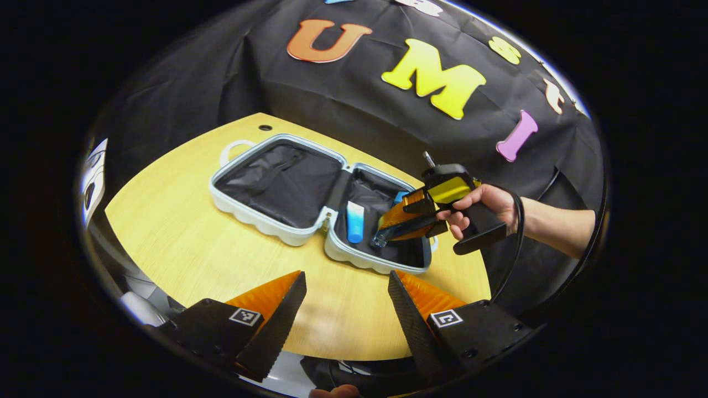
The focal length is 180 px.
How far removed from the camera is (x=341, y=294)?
0.249 metres

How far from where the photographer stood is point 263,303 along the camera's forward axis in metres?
0.080

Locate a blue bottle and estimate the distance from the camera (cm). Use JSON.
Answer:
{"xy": [379, 240], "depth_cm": 32.1}

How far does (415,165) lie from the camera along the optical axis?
69.3 cm

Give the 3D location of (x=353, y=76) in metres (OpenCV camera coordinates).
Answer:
(0.002, -0.517, 0.484)

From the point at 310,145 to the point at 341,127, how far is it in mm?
257

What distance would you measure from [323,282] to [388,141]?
59.9 centimetres

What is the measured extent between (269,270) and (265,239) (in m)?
0.062

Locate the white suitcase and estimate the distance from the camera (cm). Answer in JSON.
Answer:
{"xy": [251, 219], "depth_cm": 24.5}

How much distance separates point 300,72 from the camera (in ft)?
1.586

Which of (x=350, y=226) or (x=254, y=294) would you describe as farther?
(x=350, y=226)

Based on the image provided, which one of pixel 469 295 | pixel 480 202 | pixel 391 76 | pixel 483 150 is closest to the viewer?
pixel 480 202

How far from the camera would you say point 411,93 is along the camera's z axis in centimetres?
49.5

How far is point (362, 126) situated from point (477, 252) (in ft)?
2.354

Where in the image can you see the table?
[183,237]

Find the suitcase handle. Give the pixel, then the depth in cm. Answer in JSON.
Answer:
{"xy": [227, 150], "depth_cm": 28.2}

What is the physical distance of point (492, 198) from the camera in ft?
0.632

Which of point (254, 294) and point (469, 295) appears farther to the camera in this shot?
point (469, 295)

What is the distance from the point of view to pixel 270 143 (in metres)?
0.374

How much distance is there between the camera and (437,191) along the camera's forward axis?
0.237 meters

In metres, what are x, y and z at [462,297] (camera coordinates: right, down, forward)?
(0.297, 0.297, 0.341)
